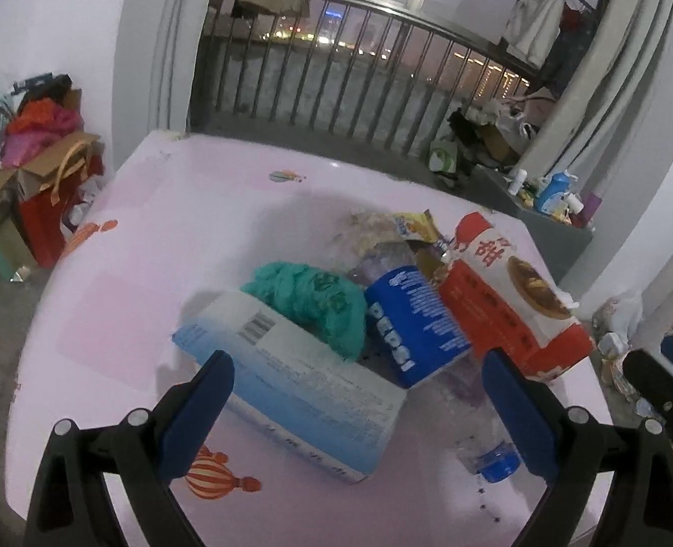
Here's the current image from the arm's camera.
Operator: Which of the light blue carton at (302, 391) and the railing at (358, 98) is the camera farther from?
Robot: The railing.
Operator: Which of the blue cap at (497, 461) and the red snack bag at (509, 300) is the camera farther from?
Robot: The red snack bag.
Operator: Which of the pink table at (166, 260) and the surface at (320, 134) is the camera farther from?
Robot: The surface at (320, 134).
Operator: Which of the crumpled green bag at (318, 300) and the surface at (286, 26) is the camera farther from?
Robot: The surface at (286, 26).
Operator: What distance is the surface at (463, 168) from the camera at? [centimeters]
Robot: Around 172.9 cm.
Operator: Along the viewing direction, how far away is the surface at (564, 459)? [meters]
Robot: Around 0.049 m.
